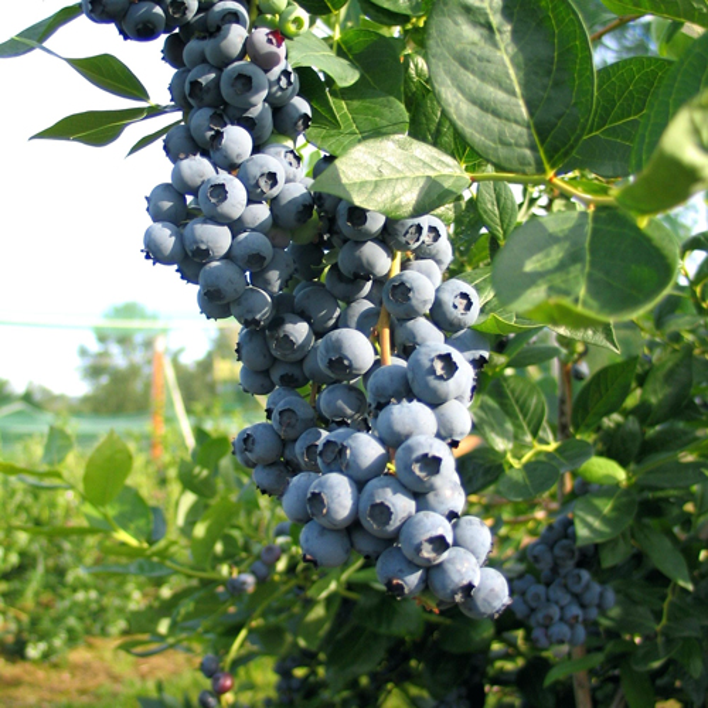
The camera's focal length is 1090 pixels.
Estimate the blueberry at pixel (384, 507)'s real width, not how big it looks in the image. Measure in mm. 17
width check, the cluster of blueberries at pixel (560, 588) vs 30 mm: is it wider Yes.
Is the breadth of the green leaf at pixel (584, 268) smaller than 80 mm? Yes.
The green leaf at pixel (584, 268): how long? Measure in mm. 51
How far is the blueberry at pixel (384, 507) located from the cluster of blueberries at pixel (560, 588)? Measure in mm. 251
